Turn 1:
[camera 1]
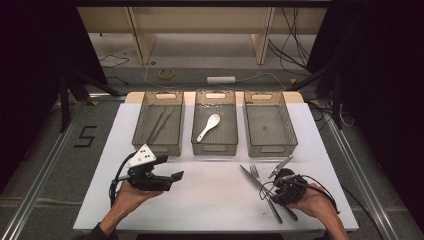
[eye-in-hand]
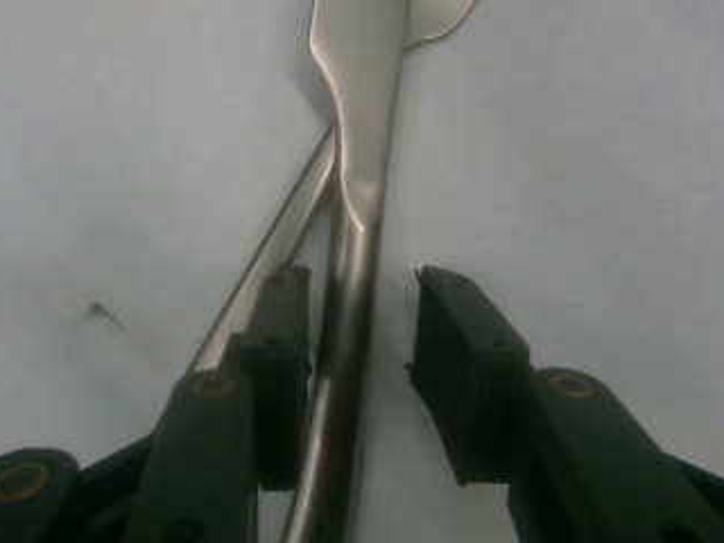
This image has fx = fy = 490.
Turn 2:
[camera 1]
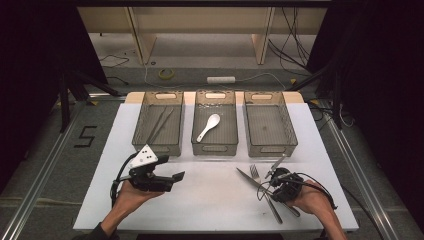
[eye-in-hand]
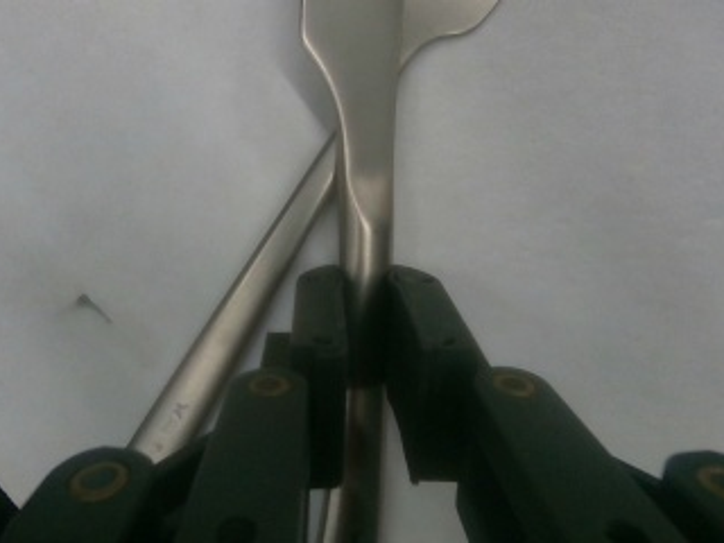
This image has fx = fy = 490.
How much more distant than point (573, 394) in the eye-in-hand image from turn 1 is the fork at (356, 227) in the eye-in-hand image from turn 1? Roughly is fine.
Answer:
Something like 4 cm.
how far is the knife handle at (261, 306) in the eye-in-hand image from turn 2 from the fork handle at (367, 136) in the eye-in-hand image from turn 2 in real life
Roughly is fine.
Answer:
Approximately 4 cm.
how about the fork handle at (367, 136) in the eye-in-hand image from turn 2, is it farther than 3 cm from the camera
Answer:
Yes.
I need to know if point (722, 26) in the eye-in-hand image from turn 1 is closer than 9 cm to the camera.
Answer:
No.
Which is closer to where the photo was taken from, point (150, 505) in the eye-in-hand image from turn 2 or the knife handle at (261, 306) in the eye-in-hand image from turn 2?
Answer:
Point (150, 505) in the eye-in-hand image from turn 2, I think.
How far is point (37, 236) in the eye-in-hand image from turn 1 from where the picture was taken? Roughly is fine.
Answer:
Roughly 11 cm from the viewpoint.
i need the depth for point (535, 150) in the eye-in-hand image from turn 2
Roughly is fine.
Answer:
It's about 11 cm away.
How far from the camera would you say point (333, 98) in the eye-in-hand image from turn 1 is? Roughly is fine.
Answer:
Point (333, 98) in the eye-in-hand image from turn 1 sits about 11 cm away.
